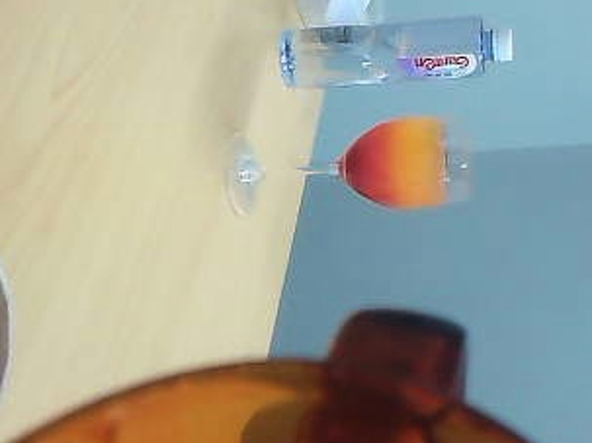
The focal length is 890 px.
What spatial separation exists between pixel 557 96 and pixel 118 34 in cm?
191.1

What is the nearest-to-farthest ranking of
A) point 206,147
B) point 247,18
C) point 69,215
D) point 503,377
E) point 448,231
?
point 69,215
point 206,147
point 247,18
point 503,377
point 448,231

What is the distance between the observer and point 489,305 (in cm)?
209.5

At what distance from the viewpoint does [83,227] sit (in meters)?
0.53

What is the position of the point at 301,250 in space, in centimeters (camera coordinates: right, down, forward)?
(1.6, 7.7, 236.4)

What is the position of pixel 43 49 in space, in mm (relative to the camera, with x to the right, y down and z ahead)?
(-136, -94, 503)

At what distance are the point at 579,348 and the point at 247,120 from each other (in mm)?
1387

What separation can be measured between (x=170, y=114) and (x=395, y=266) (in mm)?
1640

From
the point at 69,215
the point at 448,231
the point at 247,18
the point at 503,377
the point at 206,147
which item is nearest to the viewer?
the point at 69,215

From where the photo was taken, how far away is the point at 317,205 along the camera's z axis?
8.126 feet

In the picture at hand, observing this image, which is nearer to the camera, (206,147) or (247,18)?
(206,147)

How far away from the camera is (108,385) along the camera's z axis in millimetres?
551

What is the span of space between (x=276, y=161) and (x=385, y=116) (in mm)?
1607

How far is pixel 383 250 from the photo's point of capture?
2.29m

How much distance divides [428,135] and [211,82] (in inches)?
7.18

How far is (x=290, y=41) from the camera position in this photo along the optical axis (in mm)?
923

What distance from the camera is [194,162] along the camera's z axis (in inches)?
27.21

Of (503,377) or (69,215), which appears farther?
(503,377)

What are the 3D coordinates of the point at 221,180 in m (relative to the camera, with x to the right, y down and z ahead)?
(-0.061, -0.034, 0.743)

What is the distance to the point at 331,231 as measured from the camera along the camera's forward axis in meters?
2.39

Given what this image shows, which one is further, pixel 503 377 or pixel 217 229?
pixel 503 377

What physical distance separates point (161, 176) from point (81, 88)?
111 millimetres

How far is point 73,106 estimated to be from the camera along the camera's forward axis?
1.737 feet
